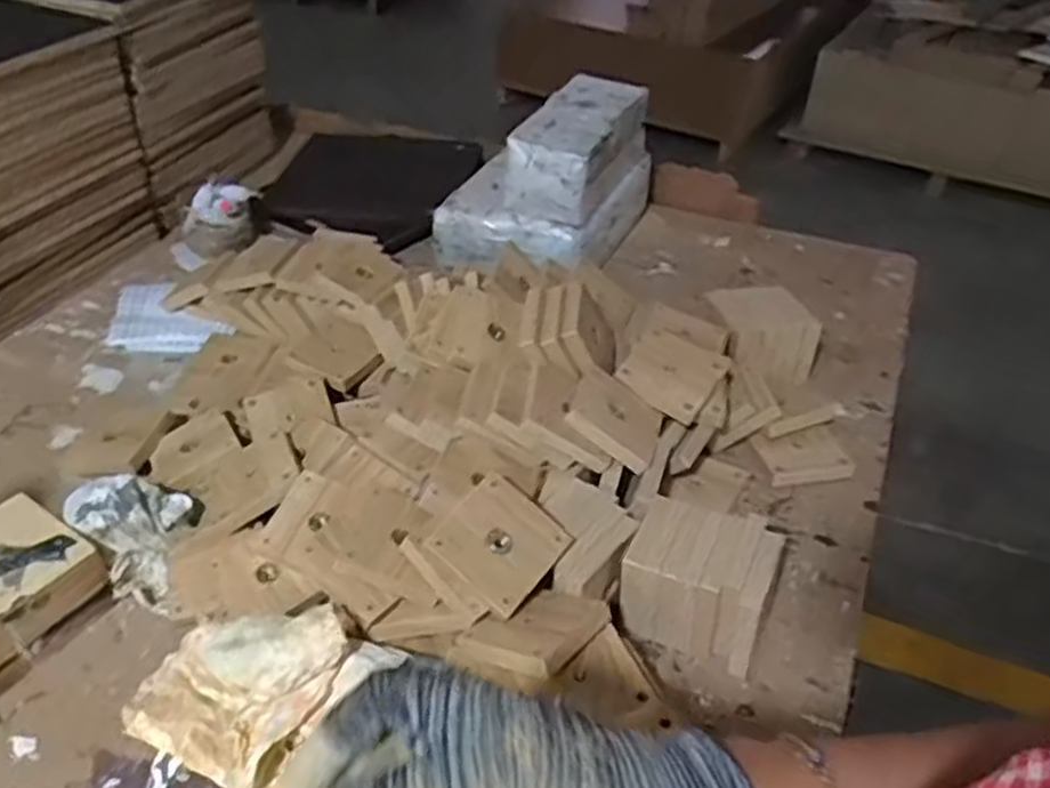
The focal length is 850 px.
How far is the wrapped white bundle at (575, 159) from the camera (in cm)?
110.6
